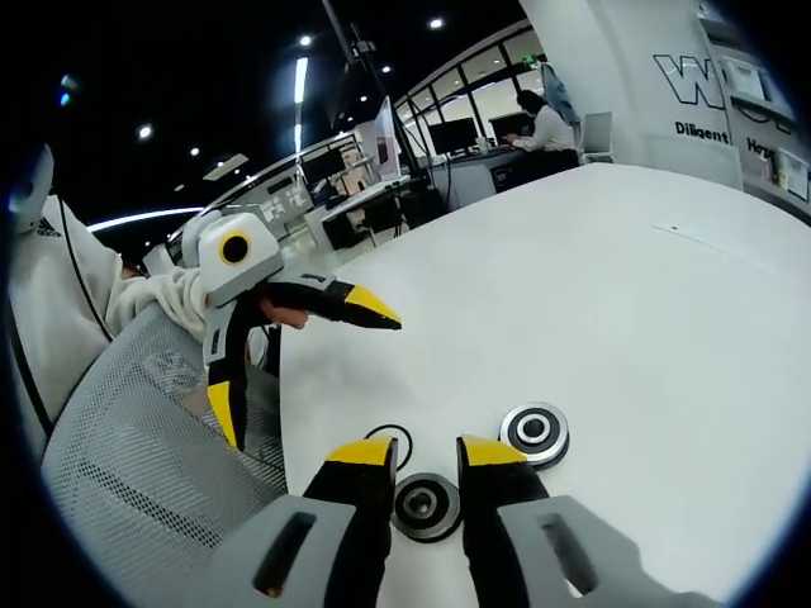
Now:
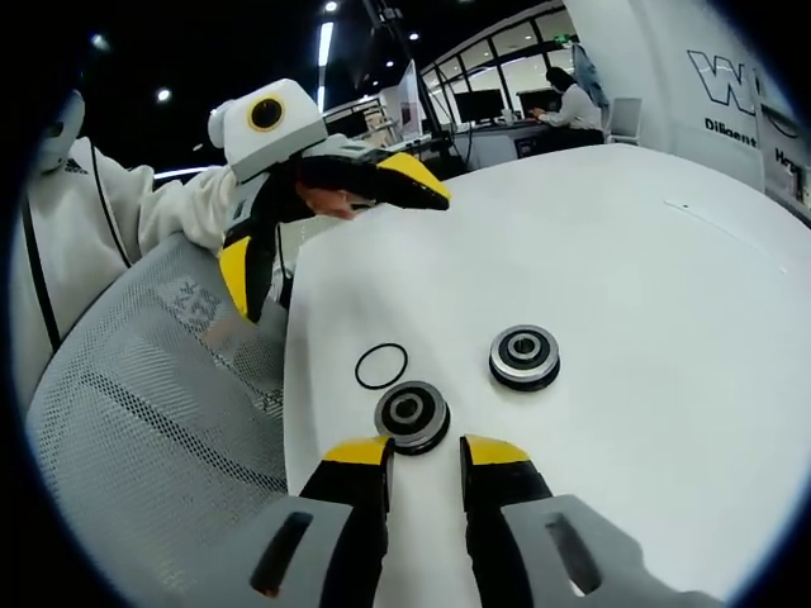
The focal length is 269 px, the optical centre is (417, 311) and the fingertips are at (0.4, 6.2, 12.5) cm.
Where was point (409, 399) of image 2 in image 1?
[422, 493]
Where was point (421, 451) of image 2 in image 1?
[435, 540]
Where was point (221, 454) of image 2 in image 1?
[221, 534]
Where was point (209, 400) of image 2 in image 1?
[207, 484]
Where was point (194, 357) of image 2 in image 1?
[186, 436]
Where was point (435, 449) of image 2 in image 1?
[450, 534]
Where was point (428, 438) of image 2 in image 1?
[444, 530]
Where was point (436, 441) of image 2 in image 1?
[452, 530]
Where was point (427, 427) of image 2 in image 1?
[443, 520]
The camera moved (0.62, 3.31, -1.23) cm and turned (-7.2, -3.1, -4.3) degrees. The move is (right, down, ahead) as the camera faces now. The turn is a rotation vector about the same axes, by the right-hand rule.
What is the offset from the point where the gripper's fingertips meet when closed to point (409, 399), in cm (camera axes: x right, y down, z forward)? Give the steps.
Same point in image 1: (422, 493)
Lens distortion: too large to triangulate
Depth by eye ≈ 14.6 cm
Right of the camera ≈ -0.4 cm
Down from the camera ≈ 5.0 cm
From the fingertips = (right, down, depth) - fingertips = (-0.4, 5.0, 14.6) - (0.4, 6.2, 12.5) = (-0.8, -1.2, 2.1) cm
Between the fingers? no
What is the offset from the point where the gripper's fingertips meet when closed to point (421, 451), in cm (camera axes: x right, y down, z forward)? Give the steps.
Same point in image 1: (435, 540)
Lens distortion: too large to triangulate
Depth by eye ≈ 13.2 cm
Right of the camera ≈ 0.2 cm
Down from the camera ≈ 7.6 cm
From the fingertips = (right, down, depth) - fingertips = (0.2, 7.6, 13.2) - (0.4, 6.2, 12.5) = (-0.2, 1.4, 0.7) cm
Between the fingers? maybe
